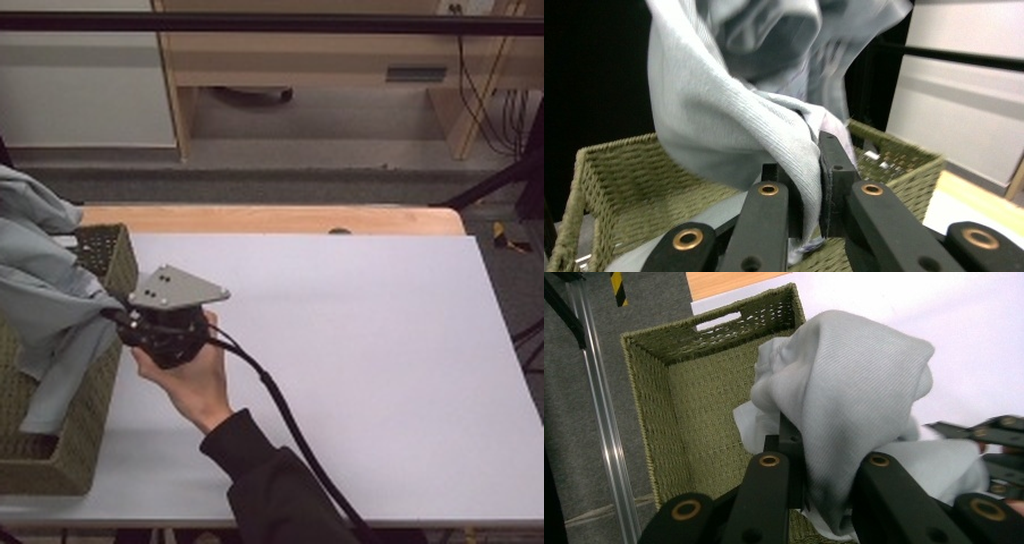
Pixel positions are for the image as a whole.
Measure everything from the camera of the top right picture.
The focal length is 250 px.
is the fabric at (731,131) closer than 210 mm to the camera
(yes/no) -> yes
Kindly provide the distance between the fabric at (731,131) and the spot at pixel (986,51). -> 1451 mm
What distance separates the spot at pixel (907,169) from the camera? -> 321 mm
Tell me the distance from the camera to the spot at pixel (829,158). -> 84 mm
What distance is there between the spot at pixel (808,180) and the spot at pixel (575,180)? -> 301 mm
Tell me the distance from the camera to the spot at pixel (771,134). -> 77 mm
